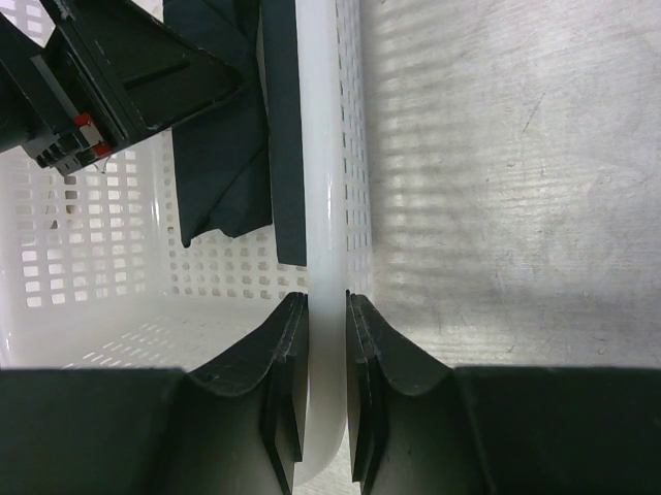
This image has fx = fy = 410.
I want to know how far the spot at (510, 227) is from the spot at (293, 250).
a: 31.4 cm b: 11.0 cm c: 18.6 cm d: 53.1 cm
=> b
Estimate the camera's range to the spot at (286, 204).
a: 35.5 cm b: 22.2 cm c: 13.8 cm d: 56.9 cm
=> b
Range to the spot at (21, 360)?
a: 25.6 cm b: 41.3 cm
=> a
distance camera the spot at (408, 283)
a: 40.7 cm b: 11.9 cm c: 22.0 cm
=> c
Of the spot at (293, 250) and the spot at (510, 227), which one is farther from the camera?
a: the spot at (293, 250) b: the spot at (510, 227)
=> a
